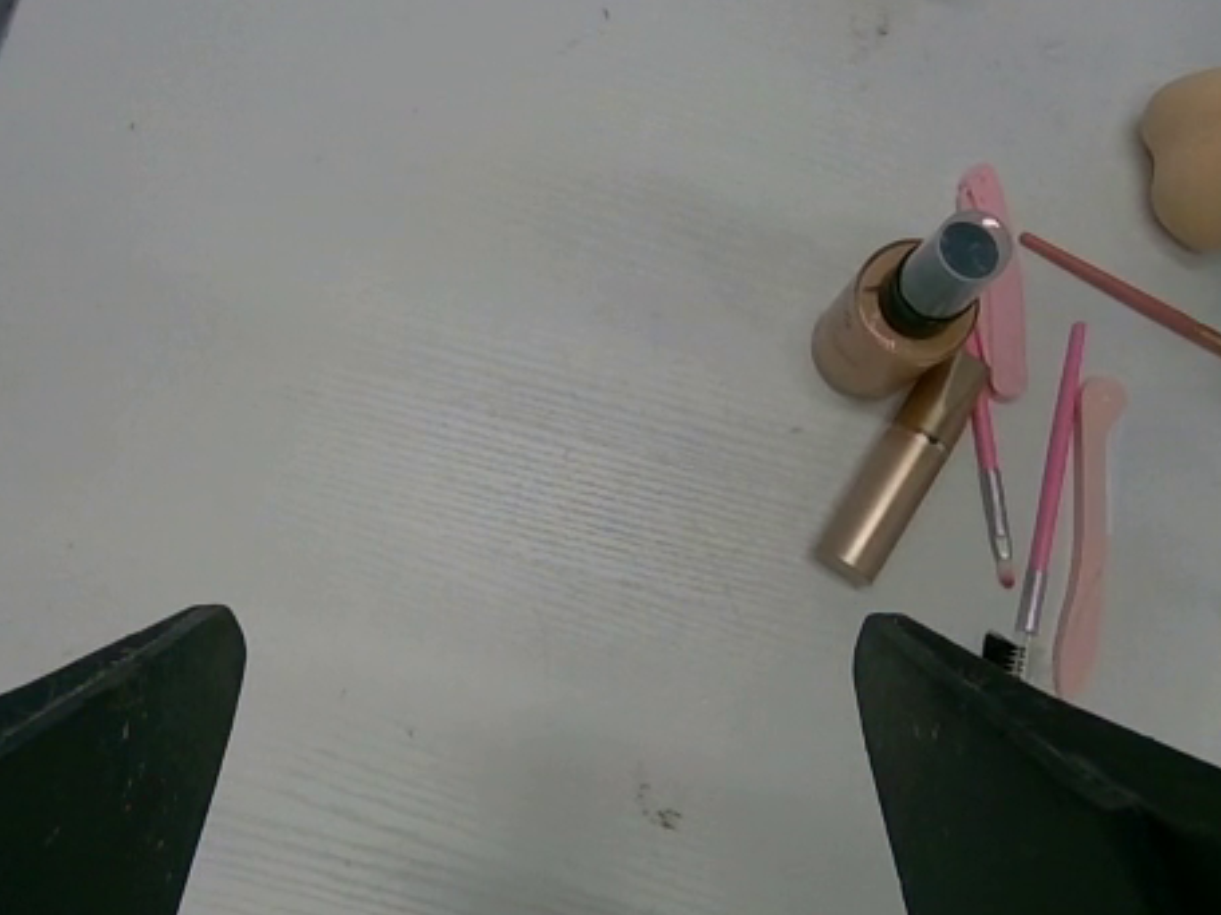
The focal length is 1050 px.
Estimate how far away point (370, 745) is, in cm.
32.5
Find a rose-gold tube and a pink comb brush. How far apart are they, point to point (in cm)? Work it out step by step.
Rose-gold tube: at (892, 482), depth ≈ 32.1 cm
Pink comb brush: at (1075, 349), depth ≈ 34.3 cm
Difference across the image ≈ 8.1 cm
Depth difference = 34.3 - 32.1 = 2.2 cm
Total distance = √(difference across the image² + depth difference²) = √(8.1² + 2.2²) = 8.4 cm
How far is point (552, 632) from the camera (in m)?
0.33
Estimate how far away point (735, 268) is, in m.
0.34
